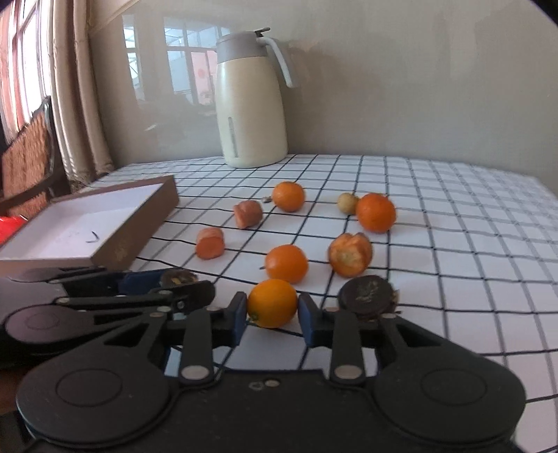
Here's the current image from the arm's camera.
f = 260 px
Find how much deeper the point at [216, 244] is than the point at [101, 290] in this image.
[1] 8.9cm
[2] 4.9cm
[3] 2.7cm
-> [1] 8.9cm
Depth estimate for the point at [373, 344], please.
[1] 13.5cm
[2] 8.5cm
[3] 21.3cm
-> [2] 8.5cm
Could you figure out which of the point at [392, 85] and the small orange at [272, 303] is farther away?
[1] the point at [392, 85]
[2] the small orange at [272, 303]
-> [1] the point at [392, 85]
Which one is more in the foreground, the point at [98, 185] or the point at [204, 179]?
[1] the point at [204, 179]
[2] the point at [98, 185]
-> [1] the point at [204, 179]
